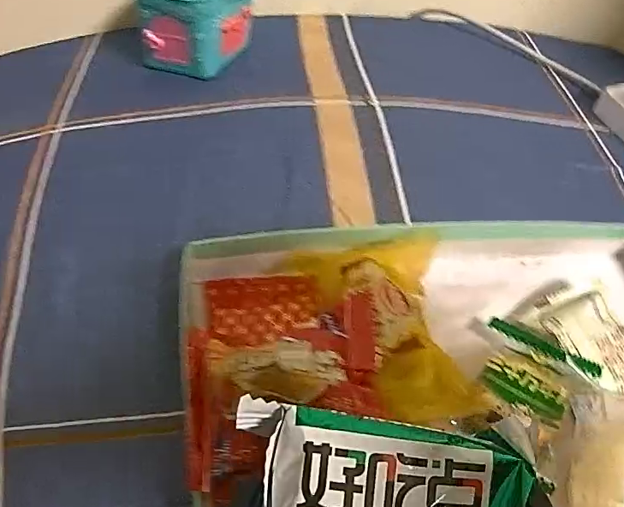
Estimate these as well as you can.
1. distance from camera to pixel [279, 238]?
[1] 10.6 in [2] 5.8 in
[1]
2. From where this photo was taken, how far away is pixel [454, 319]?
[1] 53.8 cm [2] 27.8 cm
[2]
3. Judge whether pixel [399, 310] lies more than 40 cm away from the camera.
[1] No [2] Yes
[1]
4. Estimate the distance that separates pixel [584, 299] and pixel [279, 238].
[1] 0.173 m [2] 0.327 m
[1]
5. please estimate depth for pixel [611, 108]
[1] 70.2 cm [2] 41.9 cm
[2]
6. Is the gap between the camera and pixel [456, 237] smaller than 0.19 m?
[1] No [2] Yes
[1]
